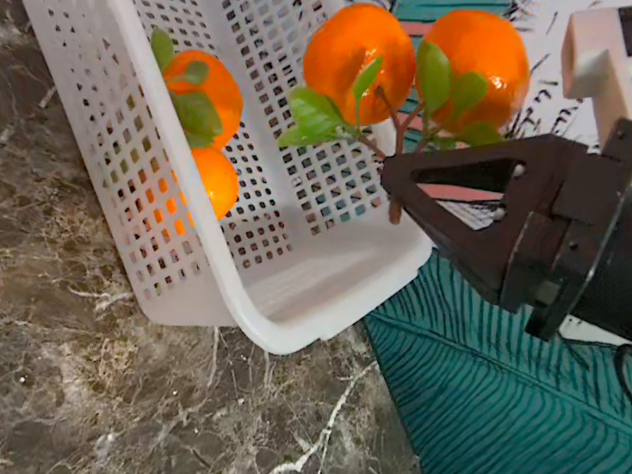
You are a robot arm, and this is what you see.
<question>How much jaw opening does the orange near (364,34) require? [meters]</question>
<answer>0.054</answer>
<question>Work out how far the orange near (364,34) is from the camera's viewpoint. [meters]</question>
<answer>0.285</answer>
